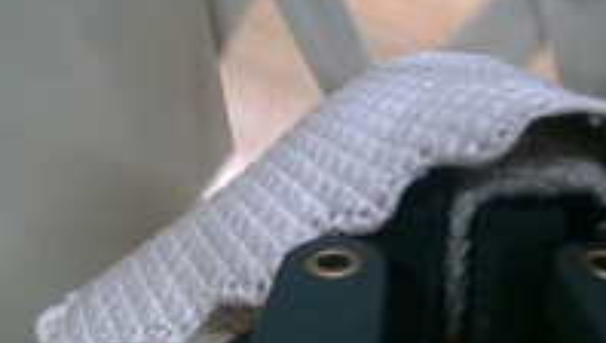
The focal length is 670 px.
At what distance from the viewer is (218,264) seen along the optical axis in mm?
94

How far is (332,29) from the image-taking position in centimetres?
9.5

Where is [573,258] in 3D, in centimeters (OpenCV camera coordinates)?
(3.0, 1.0, 7.1)

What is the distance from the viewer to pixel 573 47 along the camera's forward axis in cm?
7.9

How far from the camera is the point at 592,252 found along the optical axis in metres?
0.07

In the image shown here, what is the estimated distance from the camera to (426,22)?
210 mm

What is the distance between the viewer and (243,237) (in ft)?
0.31

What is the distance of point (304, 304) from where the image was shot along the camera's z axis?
2.67 inches

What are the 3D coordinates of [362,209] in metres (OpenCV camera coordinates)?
(0.008, 0.005, 0.085)

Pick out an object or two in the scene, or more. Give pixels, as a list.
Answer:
- white waffle-weave cloth (405, 139)

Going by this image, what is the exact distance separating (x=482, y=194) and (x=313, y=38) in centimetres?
3.3

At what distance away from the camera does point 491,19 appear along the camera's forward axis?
3.37 inches
